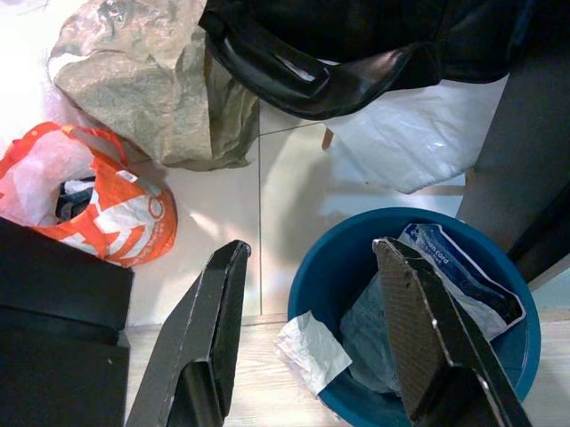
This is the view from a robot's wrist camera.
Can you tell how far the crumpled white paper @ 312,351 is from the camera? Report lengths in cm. 49.5 cm
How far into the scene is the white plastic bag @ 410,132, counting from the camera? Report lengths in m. 0.574 m
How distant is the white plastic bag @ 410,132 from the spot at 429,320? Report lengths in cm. 54.9 cm
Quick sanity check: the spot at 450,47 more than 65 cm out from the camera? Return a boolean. false
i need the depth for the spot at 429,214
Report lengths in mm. 514 mm
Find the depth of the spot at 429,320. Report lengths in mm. 73 mm
